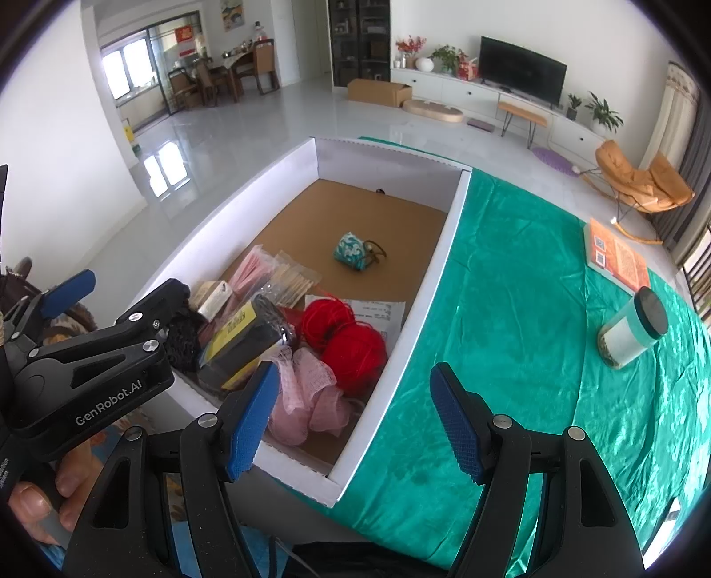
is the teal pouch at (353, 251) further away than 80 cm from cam no
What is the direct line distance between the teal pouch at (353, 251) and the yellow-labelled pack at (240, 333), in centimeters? My estimate is 19.0 cm.
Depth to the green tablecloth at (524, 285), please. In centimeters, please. It's 37.0 cm away.
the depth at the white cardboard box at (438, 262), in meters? About 0.274 m from the camera.
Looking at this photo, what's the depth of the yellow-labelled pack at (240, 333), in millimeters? About 254 mm.
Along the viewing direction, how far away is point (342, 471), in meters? Close to 0.168 m.
